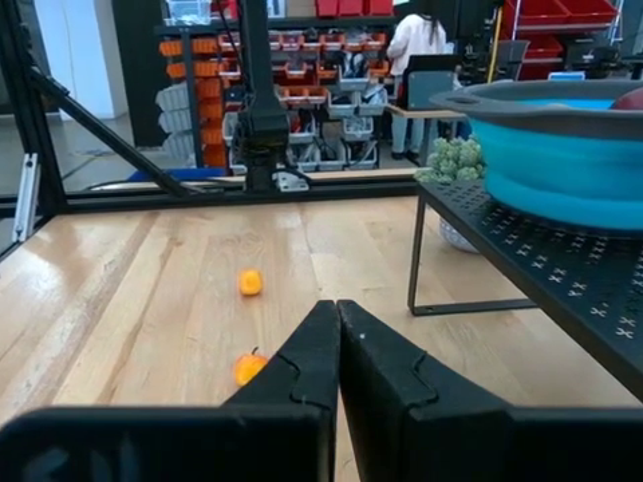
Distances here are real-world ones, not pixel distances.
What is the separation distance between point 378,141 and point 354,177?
1.707m

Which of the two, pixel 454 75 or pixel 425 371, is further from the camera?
pixel 454 75

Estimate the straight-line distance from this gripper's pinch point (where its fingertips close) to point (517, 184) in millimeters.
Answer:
232

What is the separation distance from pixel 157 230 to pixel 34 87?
0.297 metres

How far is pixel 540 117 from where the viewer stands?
9.64 inches

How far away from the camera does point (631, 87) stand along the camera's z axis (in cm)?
37.2

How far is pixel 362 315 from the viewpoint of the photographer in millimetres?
95

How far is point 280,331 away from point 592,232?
27.1 centimetres

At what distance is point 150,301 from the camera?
472 millimetres

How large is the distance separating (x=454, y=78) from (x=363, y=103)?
500mm

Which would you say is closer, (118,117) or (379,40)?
(379,40)

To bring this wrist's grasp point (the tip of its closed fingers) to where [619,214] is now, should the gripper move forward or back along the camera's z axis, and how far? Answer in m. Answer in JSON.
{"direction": "forward", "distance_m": 0.156}

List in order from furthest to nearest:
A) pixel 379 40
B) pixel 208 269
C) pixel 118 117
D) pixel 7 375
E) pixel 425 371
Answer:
pixel 118 117, pixel 379 40, pixel 208 269, pixel 7 375, pixel 425 371

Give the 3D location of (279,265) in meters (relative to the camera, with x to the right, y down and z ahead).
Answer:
(-0.054, 0.032, 0.550)

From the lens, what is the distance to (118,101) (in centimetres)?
478.0

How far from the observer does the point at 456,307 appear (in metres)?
0.461

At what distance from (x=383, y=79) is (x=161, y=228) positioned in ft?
6.681

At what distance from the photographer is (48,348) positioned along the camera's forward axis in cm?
39.3

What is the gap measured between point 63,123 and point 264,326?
5913 millimetres

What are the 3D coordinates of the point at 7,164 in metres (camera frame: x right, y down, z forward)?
(-2.614, -0.642, 3.415)

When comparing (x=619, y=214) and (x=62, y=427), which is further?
(x=619, y=214)

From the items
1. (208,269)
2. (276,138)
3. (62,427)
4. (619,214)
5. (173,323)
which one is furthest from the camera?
(276,138)

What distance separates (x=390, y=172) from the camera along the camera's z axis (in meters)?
0.900

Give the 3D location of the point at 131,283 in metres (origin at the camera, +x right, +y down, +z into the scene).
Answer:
(-0.230, 0.051, 0.509)

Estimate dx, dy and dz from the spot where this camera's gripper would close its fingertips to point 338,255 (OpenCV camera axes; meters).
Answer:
(0.018, -0.001, 0.469)

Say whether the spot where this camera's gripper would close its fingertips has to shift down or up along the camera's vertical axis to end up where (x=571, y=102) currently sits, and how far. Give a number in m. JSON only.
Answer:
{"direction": "up", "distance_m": 0.138}

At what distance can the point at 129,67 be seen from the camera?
432.8cm
